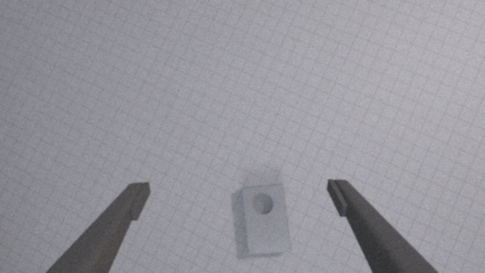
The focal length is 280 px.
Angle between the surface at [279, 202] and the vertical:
90 deg
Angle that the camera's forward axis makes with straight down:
8 deg
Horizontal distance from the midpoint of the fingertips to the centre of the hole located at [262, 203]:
3 centimetres
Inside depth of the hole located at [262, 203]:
1 centimetre
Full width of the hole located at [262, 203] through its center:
2 centimetres
